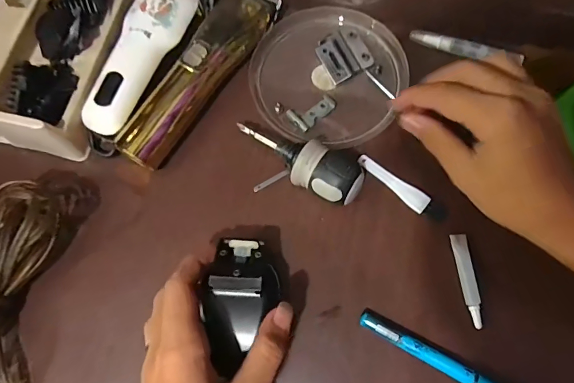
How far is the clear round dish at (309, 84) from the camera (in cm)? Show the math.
Edge pixels: (247, 76), (409, 76)
Actual size parallel to the image plane ≈ 14.0 cm
Size in the image = 409 - 247 = 162 px
Focal length ≈ 400 px
Distance = focal length × actual size / size in the image = 400 × 14.0 / 162 = 34.6 cm
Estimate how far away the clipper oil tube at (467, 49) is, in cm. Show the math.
Edge pixels: (409, 36), (523, 61)
Actual size parallel to the image plane ≈ 10.2 cm
Size in the image = √((523 - 409)² + (61 - 36)²) = 117 px
Distance = focal length × actual size / size in the image = 400 × 10.2 / 117 = 34.9 cm
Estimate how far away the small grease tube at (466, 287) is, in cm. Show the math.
Edge pixels: (457, 234), (479, 329)
Actual size parallel to the image plane ≈ 7.3 cm
Size in the image = √((479 - 457)² + (329 - 234)²) = 98 px
Distance = focal length × actual size / size in the image = 400 × 7.3 / 98 = 29.8 cm
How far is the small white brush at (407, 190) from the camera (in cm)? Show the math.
Edge pixels: (358, 161), (444, 218)
Actual size parallel to the image plane ≈ 8.3 cm
Size in the image = √((444 - 358)² + (218 - 161)²) = 103 px
Distance = focal length × actual size / size in the image = 400 × 8.3 / 103 = 32.2 cm
